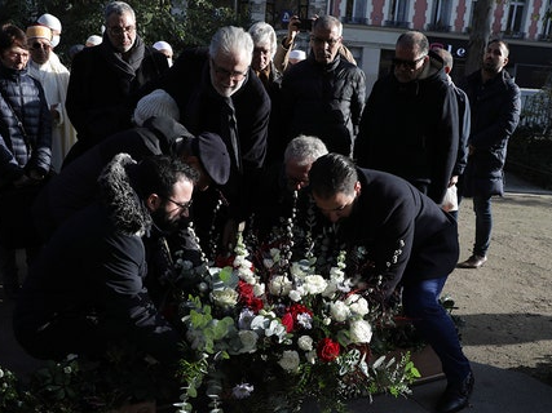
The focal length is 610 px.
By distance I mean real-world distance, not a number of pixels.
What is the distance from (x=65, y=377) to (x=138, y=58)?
2.58 metres

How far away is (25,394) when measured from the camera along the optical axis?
222 centimetres

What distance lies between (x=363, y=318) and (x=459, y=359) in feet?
2.14

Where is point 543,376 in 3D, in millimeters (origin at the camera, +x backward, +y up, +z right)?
(-3488, -976, 1537)

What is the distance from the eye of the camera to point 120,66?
13.3 ft

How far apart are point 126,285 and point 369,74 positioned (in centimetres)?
2857

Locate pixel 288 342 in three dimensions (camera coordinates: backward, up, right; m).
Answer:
(-2.30, -0.52, 0.05)

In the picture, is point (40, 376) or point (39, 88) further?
point (39, 88)

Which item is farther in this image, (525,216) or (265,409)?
(525,216)

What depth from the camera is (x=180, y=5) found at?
49.9ft

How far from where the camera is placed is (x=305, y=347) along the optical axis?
89.2 inches

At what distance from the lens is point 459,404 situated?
9.67 ft

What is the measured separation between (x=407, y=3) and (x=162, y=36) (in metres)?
19.9

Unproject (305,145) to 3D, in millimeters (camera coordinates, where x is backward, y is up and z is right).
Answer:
(-3171, 322, 156)

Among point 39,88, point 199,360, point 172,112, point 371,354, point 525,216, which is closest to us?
point 199,360

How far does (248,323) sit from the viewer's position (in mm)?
2310

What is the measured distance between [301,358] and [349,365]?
19 centimetres

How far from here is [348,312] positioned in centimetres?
237

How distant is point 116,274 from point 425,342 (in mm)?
1673

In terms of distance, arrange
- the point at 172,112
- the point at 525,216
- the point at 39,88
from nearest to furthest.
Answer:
the point at 172,112 → the point at 39,88 → the point at 525,216

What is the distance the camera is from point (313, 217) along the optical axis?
117 inches

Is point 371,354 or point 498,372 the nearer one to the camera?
point 371,354

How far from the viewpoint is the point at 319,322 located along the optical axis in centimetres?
240
